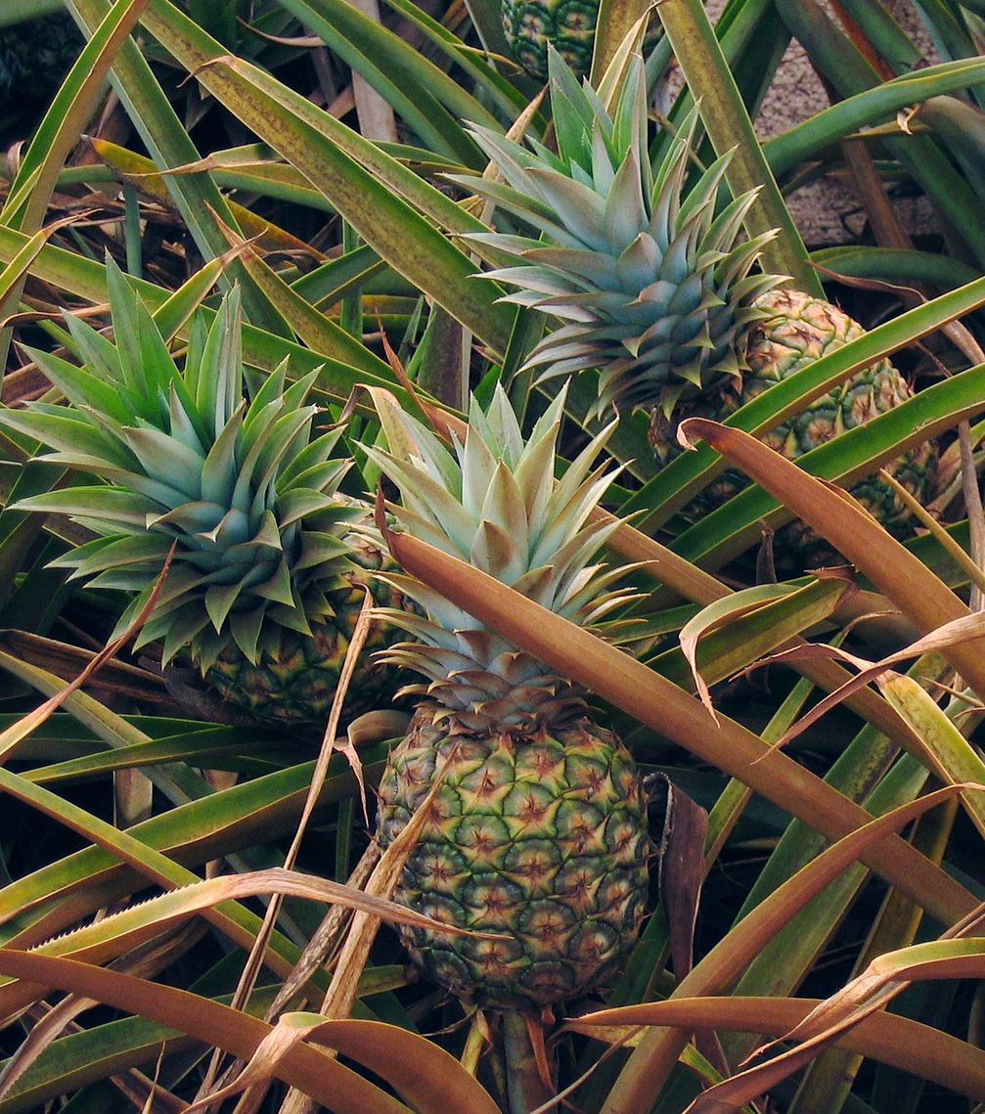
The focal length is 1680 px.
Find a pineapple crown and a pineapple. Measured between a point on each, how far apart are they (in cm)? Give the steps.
Pineapple crown: pixel (625, 248), depth ≈ 87.4 cm
Pineapple: pixel (510, 729), depth ≈ 77.4 cm
Gap across the image ≈ 24.7 cm
Depth gap = 87.4 − 77.4 = 10.0 cm
Total distance = √(gap across the image² + depth gap²) = √(24.7² + 10.0²) = 26.6 cm
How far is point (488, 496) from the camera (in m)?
0.738
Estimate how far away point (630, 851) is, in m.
0.766
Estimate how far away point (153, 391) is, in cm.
84.4
